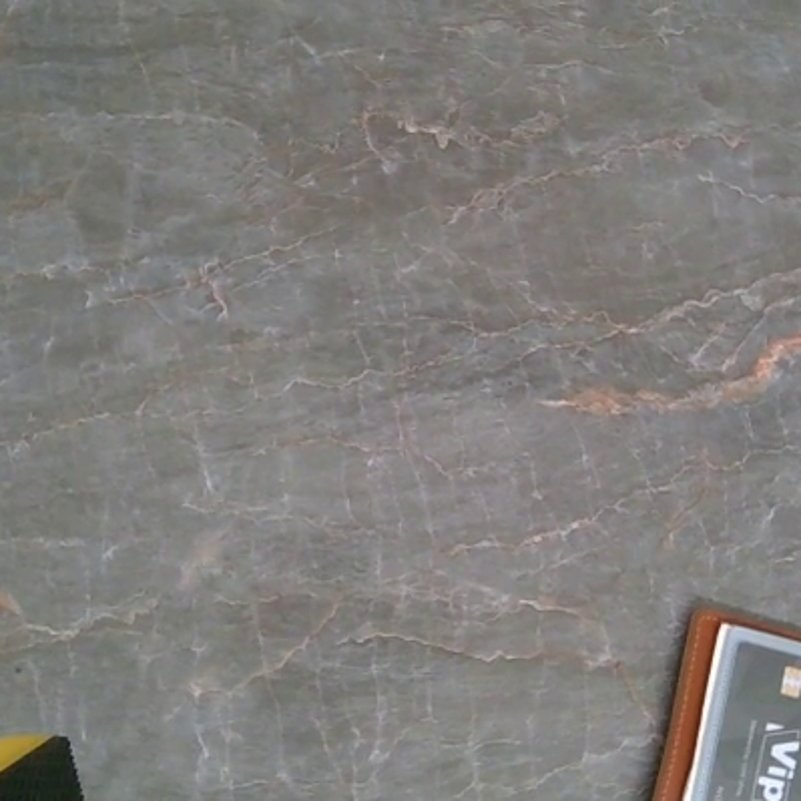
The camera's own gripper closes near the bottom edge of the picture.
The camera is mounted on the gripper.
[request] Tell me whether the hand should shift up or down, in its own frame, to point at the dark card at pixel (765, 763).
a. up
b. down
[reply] b.
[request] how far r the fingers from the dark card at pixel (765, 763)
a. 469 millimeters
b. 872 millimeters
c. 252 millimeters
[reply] c.
